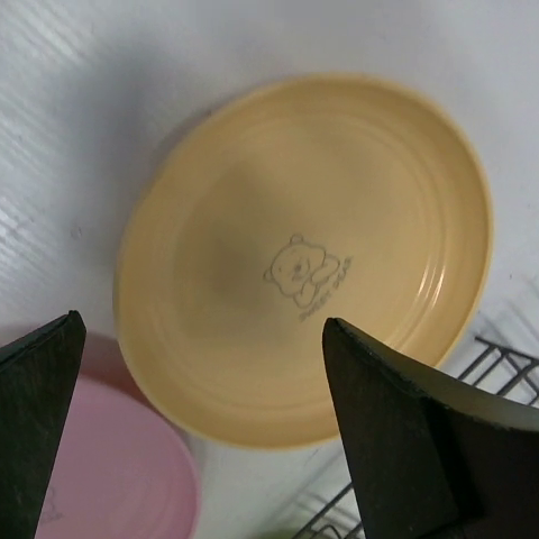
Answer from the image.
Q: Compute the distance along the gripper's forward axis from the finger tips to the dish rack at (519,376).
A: 52 mm
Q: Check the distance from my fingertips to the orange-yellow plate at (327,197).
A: 114 mm
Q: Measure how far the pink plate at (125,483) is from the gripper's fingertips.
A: 165 mm
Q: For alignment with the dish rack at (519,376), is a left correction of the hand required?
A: No
